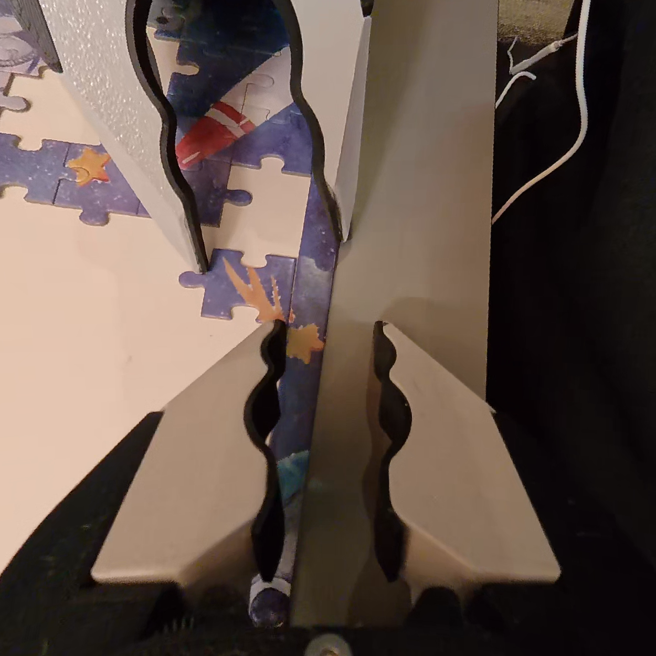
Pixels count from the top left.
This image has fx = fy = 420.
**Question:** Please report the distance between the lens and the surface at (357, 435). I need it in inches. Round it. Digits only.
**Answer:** 6

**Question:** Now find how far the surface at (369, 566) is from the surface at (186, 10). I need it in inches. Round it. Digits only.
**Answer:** 9

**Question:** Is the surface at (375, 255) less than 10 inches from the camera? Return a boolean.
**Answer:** True

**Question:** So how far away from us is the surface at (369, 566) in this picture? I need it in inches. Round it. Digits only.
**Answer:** 5

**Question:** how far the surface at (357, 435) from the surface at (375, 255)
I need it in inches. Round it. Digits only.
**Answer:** 3

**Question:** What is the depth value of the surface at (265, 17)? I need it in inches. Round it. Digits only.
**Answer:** 8

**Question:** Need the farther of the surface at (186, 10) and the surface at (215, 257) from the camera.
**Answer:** surface at (186, 10)

